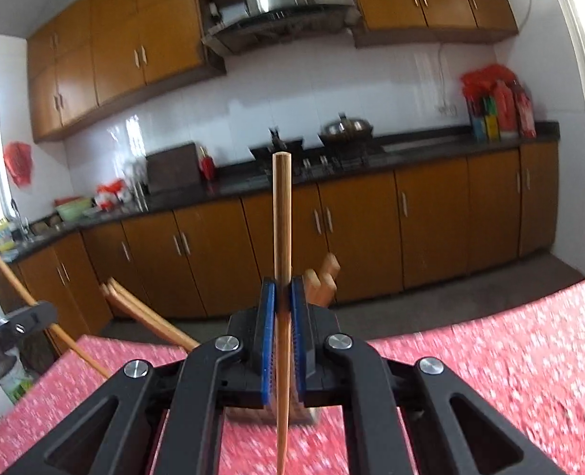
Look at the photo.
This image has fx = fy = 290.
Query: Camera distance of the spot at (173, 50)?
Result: Seen from the camera, the spot at (173, 50) lies at a depth of 1.35 metres.
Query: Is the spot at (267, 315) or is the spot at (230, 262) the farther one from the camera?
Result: Between the spot at (267, 315) and the spot at (230, 262), the more distant from the lens is the spot at (230, 262).
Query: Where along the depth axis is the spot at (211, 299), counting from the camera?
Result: In camera coordinates, the spot at (211, 299) has a depth of 1.65 metres.
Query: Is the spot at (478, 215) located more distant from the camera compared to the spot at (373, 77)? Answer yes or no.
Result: no
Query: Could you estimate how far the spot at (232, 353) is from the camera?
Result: The z-distance from the camera to the spot at (232, 353) is 0.08 metres.
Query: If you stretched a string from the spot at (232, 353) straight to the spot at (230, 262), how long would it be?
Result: The segment joining the spot at (232, 353) and the spot at (230, 262) has a length of 1.51 metres.
